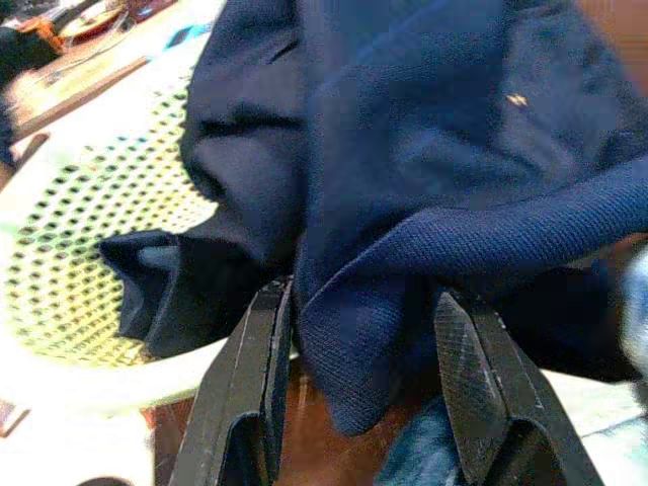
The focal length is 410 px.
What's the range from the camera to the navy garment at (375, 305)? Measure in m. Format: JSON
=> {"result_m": 0.099}
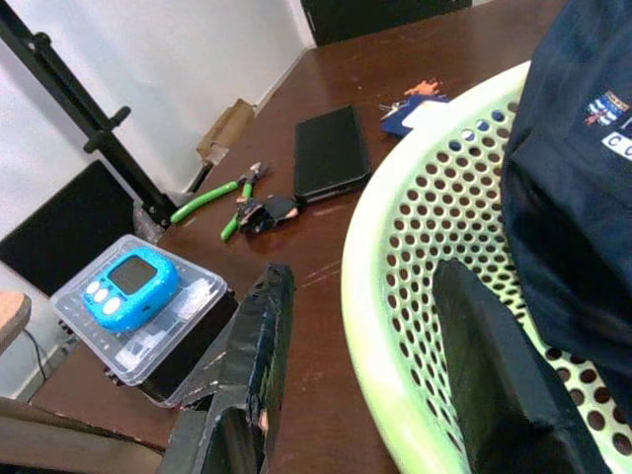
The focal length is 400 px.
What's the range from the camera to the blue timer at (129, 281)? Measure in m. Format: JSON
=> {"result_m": 0.275}
